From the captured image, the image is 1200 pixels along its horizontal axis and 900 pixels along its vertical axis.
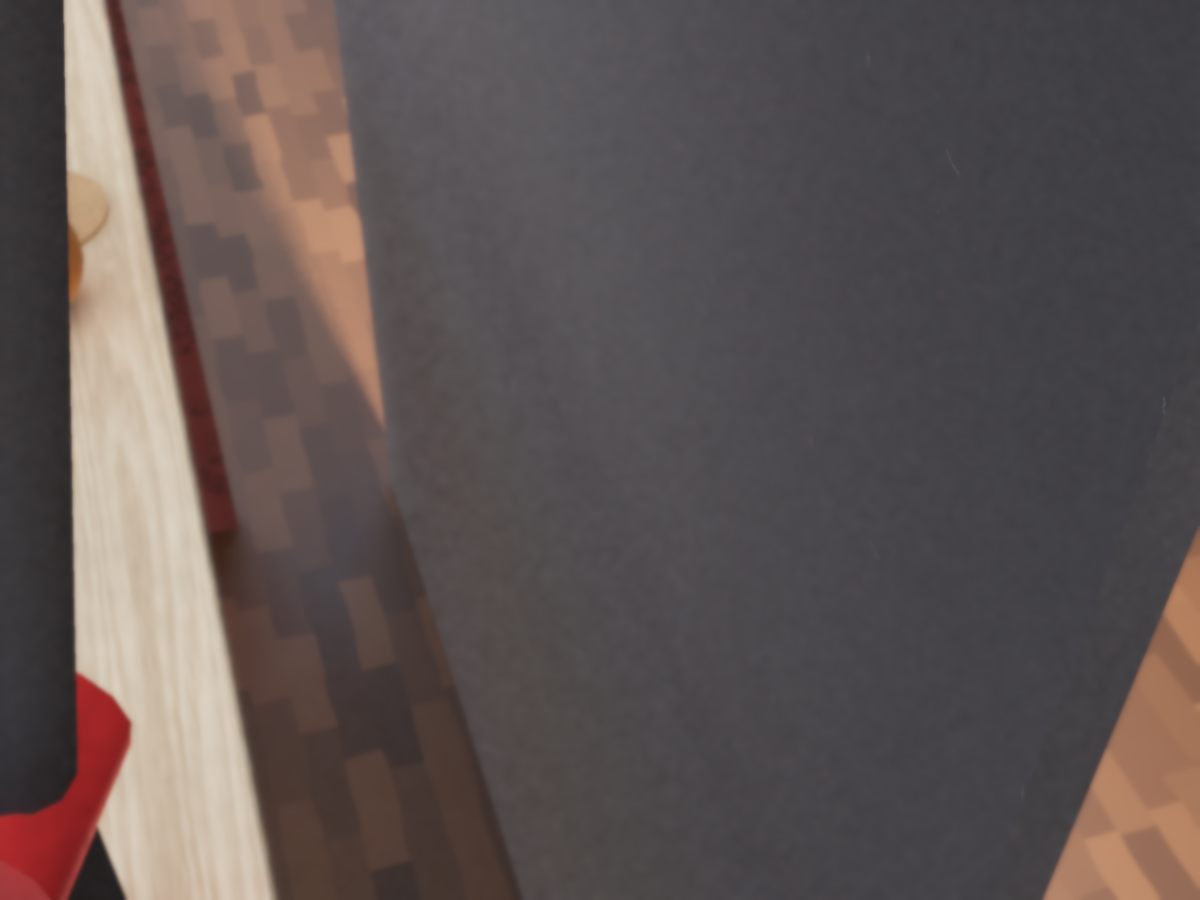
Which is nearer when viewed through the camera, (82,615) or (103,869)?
(103,869)

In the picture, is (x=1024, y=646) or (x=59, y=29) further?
(x=1024, y=646)

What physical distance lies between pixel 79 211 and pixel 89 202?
0.010 meters

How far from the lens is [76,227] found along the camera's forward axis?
938mm

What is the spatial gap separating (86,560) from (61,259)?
0.480 metres

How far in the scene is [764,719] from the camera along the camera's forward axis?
57.9cm

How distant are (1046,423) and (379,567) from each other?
4.673 ft

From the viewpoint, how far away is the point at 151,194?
142.8 centimetres

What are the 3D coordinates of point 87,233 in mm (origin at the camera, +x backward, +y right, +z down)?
(-934, -310, -131)

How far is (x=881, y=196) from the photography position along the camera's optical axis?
0.389 metres

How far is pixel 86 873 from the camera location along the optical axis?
470 millimetres

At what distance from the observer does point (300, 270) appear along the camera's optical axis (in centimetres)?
208.7

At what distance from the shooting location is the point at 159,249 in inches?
57.91

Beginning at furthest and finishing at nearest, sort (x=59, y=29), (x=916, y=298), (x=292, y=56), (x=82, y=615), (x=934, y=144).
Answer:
1. (x=292, y=56)
2. (x=82, y=615)
3. (x=916, y=298)
4. (x=934, y=144)
5. (x=59, y=29)

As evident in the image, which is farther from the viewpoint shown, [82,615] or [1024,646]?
[82,615]

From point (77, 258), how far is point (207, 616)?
0.819 feet

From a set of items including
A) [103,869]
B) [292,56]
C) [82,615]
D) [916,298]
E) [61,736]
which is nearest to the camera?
[916,298]

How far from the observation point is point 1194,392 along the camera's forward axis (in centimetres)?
28.9

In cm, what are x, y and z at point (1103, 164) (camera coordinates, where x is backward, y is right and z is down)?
(-29.3, 9.6, -5.4)

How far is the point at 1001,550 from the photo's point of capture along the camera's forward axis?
366 mm

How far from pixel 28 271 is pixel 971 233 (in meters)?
0.201

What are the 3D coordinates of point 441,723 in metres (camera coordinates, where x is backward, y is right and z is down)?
(-1.562, -0.160, 0.277)

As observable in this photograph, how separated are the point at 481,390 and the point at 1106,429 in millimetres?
757
